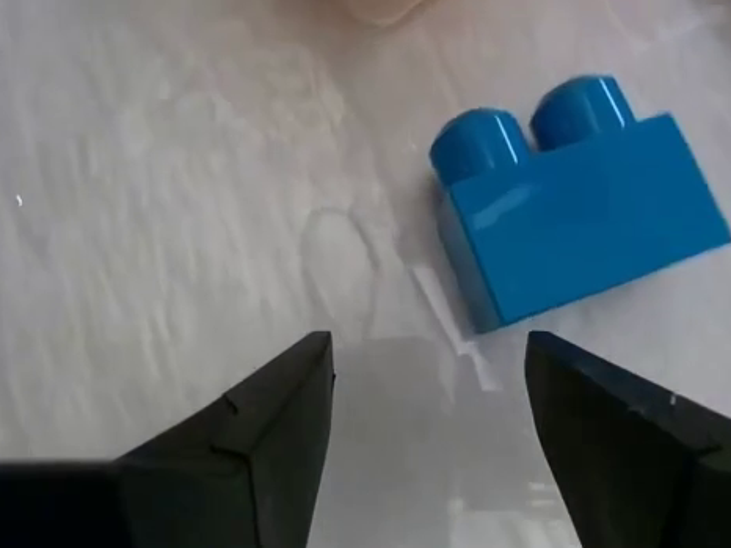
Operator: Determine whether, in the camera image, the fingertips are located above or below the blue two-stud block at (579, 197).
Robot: Below.
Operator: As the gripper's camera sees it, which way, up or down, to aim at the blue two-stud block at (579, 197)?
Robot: Up.
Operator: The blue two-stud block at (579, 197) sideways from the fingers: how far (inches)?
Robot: Right 1.6 inches.
